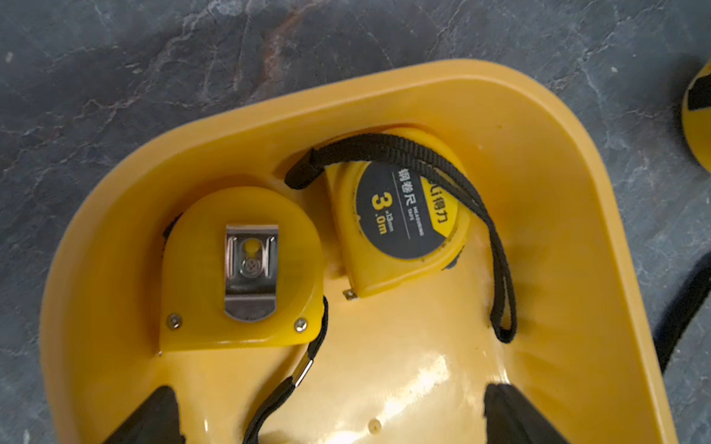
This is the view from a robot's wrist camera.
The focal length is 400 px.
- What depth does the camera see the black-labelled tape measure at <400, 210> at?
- Approx. 152 mm.
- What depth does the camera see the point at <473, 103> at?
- Approx. 130 mm.
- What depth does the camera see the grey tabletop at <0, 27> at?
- Approx. 136 mm.
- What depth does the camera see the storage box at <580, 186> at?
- Approx. 135 mm.
